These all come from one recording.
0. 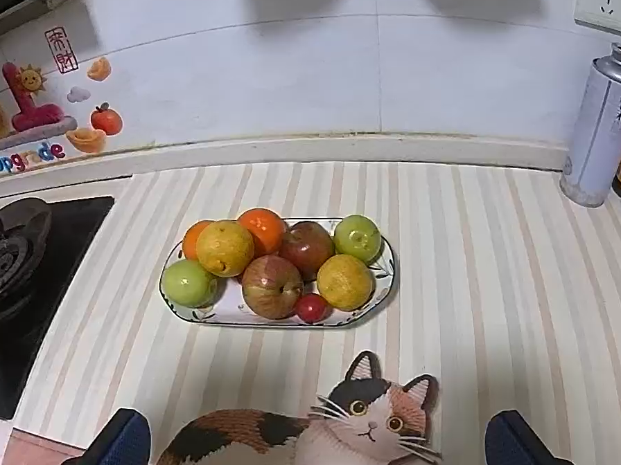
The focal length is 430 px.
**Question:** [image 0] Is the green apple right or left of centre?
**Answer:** Left.

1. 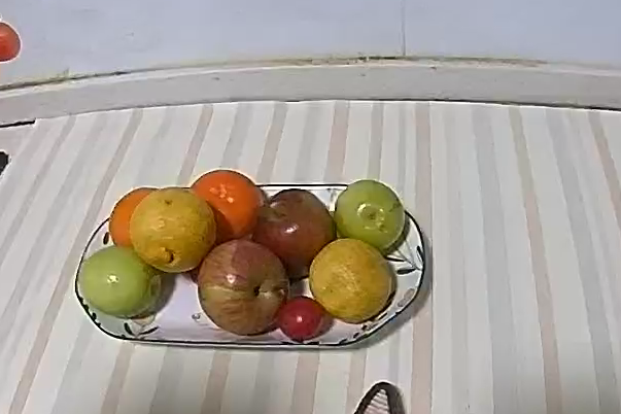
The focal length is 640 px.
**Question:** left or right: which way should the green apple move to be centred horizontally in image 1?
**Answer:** Right.

